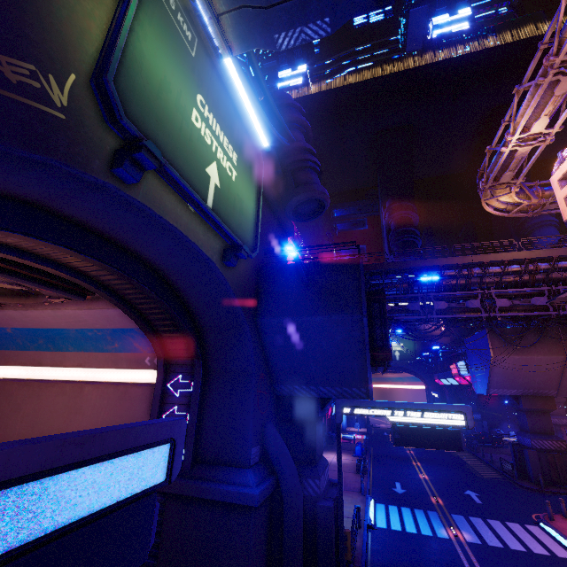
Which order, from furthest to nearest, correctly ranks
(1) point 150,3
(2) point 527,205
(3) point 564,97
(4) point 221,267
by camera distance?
(2) point 527,205 > (3) point 564,97 > (4) point 221,267 > (1) point 150,3

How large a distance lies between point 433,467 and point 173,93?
127 ft

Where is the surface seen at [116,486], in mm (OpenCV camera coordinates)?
(-2023, 2463, 3434)

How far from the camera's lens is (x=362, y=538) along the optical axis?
15.5m

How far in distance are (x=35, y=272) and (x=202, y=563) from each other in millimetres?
12168

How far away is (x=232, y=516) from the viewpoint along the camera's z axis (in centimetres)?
1088

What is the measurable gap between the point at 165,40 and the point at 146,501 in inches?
387

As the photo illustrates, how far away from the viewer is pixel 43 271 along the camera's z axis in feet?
32.7

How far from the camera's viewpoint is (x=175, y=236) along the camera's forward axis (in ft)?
28.3

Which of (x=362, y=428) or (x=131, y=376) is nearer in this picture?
(x=131, y=376)

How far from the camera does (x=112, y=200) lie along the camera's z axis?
22.2 ft

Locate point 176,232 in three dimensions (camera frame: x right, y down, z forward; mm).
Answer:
(-3154, -1505, 8375)

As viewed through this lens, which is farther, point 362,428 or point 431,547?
point 362,428

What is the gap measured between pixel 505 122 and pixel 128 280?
25.8 metres

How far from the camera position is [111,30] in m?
5.83

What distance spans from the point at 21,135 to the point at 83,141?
115 centimetres

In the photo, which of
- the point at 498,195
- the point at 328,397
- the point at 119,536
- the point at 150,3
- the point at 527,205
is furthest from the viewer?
the point at 527,205

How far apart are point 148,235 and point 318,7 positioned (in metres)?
7.09

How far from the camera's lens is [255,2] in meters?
6.19

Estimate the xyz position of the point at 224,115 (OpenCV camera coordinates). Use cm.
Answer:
(-213, -606, 1023)

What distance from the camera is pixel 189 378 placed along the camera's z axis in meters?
13.7

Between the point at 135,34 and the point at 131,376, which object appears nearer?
the point at 135,34

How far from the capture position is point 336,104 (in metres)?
70.6
